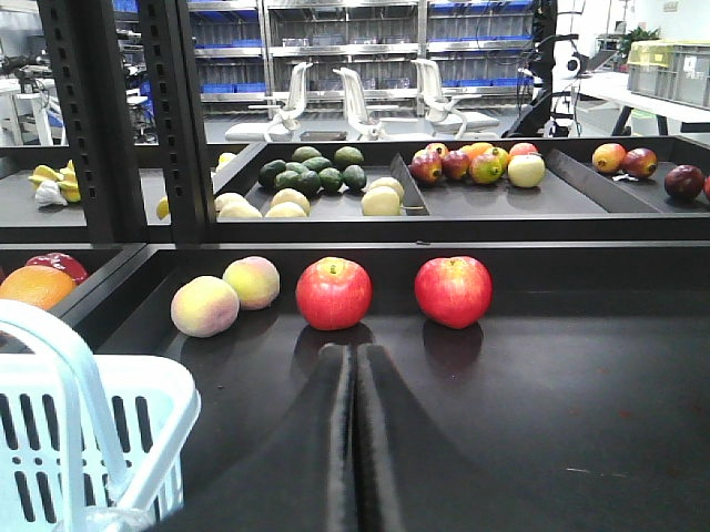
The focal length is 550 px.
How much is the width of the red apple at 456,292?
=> 9.6 cm
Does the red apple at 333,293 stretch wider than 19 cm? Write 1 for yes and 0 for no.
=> 0
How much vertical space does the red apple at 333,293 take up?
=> 8.0 cm
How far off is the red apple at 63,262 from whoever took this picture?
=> 80.0 cm
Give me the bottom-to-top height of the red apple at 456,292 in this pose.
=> 7.7 cm
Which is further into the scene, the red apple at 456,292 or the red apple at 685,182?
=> the red apple at 685,182
